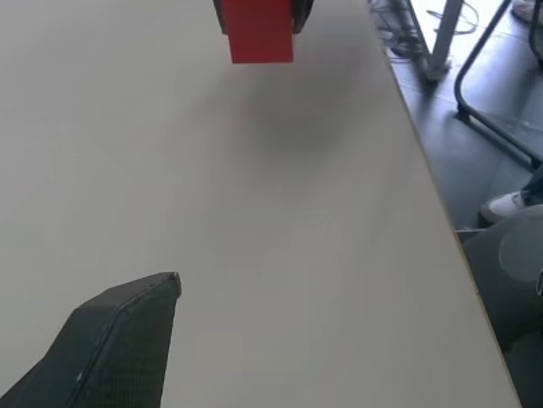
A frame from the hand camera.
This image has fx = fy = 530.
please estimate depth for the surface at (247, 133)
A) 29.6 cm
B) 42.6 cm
A
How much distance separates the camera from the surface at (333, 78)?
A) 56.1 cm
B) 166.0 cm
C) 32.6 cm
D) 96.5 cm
C
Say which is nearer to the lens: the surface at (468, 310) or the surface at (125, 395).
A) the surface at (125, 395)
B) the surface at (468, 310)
A
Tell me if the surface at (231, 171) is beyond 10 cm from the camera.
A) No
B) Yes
B
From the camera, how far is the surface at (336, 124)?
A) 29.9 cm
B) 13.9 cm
A
